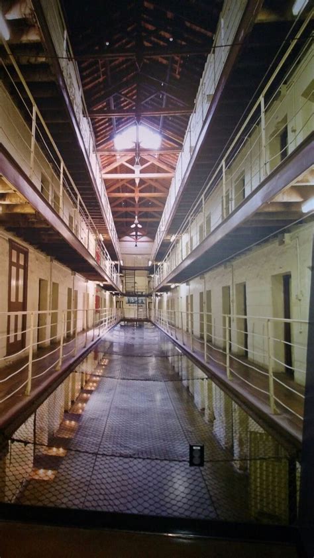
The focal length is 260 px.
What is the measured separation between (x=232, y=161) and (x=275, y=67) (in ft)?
8.25

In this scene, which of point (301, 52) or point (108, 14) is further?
point (108, 14)

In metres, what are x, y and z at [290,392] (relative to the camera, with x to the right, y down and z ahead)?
(1.63, 1.39, 3.19)

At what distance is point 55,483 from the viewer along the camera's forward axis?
3.47 metres

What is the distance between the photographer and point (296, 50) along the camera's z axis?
3.62 m

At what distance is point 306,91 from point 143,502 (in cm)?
562

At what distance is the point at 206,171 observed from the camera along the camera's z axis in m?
6.30

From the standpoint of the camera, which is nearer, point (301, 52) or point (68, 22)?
point (301, 52)

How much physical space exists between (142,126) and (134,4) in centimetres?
404

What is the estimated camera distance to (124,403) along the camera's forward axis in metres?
5.56

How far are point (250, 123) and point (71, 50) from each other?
4.03 meters

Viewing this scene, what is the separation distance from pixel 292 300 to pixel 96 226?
9.44 meters

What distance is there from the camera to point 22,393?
297 centimetres

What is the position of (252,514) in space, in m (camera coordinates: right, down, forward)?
(1.08, 2.68, 2.98)

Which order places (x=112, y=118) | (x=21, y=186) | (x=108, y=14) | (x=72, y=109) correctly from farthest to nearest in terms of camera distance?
(x=112, y=118) → (x=108, y=14) → (x=72, y=109) → (x=21, y=186)

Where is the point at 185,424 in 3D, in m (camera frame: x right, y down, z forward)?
(0.53, 2.74, 4.94)

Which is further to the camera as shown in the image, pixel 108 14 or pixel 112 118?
pixel 112 118

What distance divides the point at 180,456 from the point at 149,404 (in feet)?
5.99

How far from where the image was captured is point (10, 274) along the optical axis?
4.55 metres

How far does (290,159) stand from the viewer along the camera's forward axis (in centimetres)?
243

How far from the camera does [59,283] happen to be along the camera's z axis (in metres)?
7.39

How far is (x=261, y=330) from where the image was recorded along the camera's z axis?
4656mm

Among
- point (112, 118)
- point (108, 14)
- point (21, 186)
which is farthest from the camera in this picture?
point (112, 118)
